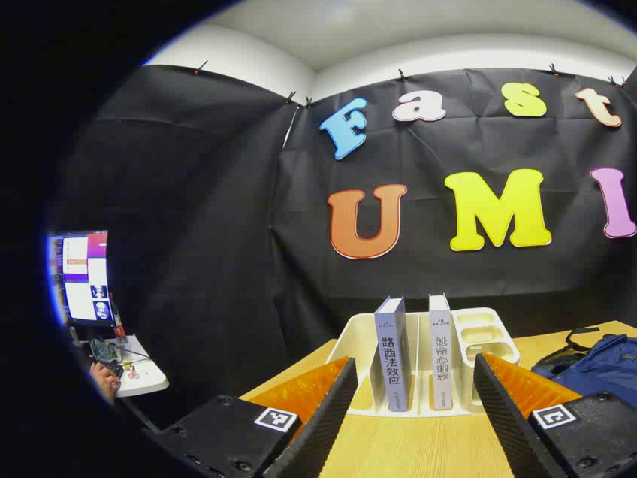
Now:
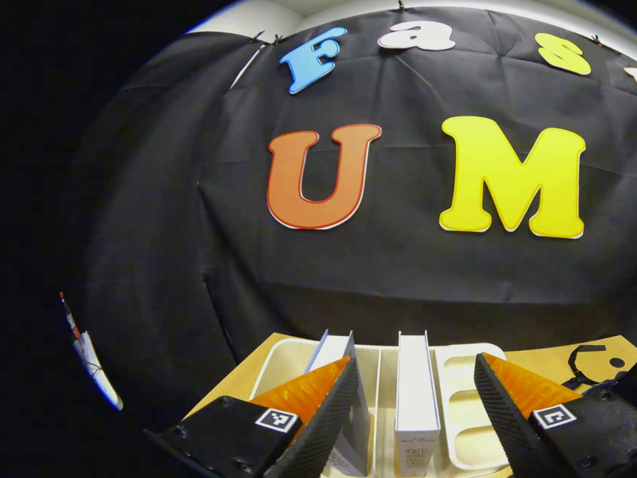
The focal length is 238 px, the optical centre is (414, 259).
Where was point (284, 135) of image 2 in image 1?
[338, 193]
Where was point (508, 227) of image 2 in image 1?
[496, 244]
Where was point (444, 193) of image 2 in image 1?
[451, 227]
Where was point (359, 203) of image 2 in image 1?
[397, 239]
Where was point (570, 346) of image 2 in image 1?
[567, 330]
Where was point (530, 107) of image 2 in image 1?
[501, 156]
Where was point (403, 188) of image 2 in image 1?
[424, 226]
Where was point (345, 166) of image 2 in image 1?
[385, 214]
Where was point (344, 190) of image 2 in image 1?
[386, 231]
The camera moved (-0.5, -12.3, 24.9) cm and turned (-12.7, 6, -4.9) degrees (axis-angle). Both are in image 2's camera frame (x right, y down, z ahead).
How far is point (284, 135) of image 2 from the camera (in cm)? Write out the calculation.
Same point in image 1: (338, 193)
Lens distortion: too large to triangulate
Estimated depth: about 45.3 cm
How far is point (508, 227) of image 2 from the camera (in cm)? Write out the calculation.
Same point in image 1: (496, 244)
Lens distortion: too large to triangulate
Estimated depth: about 47.7 cm
